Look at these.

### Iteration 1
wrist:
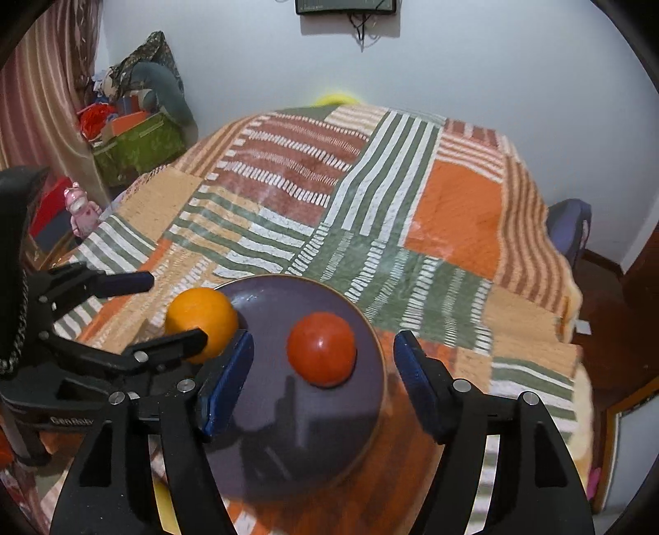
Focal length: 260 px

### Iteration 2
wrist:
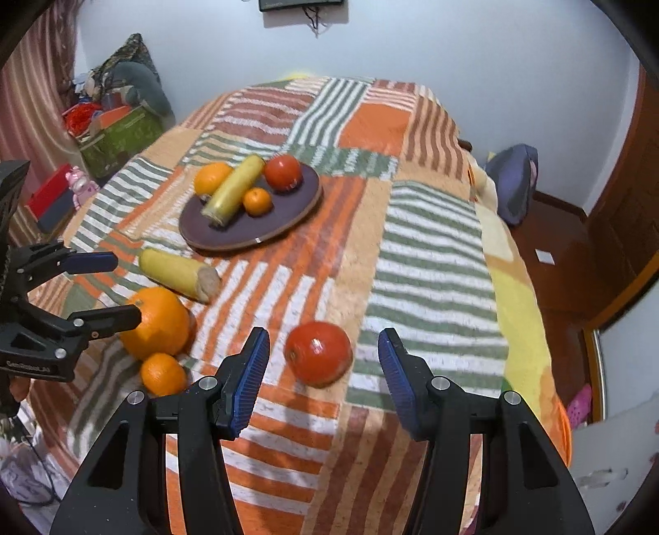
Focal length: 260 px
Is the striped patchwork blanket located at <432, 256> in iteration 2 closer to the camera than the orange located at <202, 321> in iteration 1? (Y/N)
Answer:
N
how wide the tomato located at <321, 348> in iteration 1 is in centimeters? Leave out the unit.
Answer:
4.5
